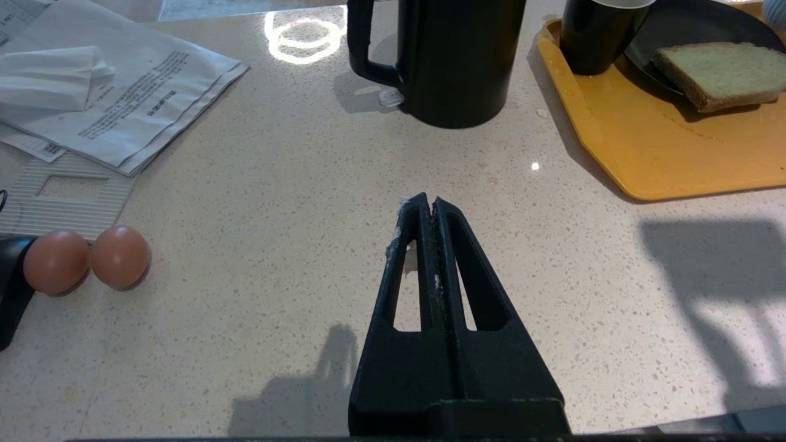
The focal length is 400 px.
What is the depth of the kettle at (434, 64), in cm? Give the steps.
Actual size ≈ 17.1 cm
Edge pixels: (350, 64), (513, 64)
Apparent size = 513 − 350 = 163 px
Distance from the camera = focal length × actual size ÷ apparent size = 400 × 17.1 ÷ 163 = 42.0 cm
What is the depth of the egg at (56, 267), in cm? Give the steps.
Actual size ≈ 6.0 cm
Edge pixels: (56, 231), (56, 295)
Apparent size = 295 − 231 = 64 px
Distance from the camera = focal length × actual size ÷ apparent size = 400 × 6.0 ÷ 64 = 37.5 cm
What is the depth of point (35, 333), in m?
0.35
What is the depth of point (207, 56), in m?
0.54
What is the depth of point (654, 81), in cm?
49.0
